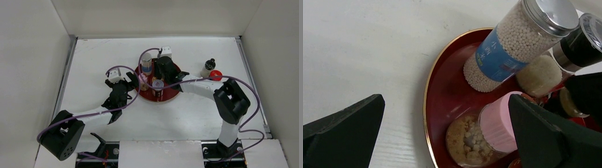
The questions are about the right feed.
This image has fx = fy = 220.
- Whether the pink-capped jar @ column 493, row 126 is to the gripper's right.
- Yes
